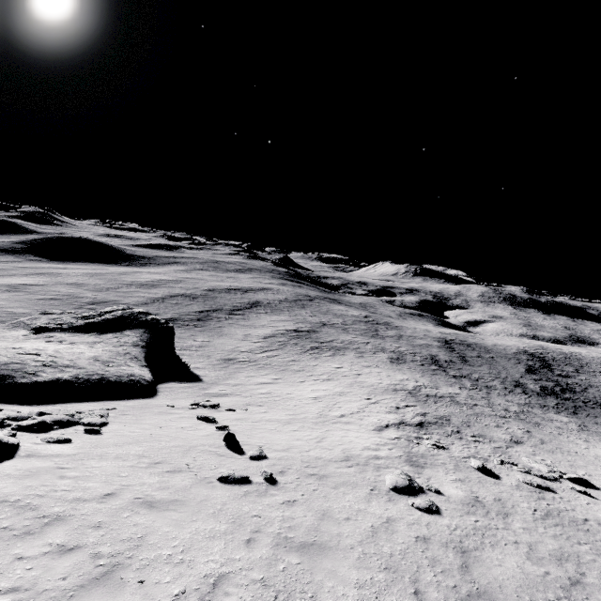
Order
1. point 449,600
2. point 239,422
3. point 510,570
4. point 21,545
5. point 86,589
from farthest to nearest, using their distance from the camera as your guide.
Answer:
point 239,422
point 510,570
point 449,600
point 21,545
point 86,589

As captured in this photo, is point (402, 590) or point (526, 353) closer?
point (402, 590)

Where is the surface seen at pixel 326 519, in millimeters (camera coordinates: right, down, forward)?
(790, 6704, 9188)

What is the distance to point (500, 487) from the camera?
13.9m

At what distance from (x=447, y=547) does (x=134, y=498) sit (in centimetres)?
919

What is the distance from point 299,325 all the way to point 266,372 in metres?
26.2

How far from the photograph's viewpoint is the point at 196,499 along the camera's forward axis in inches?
354

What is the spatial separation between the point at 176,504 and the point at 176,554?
1.89 m

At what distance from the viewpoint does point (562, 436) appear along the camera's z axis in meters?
26.4

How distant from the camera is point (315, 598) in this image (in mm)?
6367

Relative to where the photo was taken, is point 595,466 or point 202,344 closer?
point 595,466

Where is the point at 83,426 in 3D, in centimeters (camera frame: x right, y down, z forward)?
(-1005, 584, 1390)

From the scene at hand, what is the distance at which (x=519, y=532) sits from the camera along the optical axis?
34.0ft

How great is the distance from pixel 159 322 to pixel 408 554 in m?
34.9

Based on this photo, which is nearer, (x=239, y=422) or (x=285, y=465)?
(x=285, y=465)

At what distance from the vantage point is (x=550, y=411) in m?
36.4

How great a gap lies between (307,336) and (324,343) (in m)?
4.15

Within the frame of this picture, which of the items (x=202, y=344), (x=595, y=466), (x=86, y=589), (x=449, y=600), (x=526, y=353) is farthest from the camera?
(x=526, y=353)

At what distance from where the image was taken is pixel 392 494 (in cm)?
1152

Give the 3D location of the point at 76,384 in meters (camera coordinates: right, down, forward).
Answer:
(-14.93, 5.60, 20.03)

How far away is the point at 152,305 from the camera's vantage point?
61.5m

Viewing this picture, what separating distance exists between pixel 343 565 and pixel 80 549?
5961 mm

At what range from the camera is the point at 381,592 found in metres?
6.86
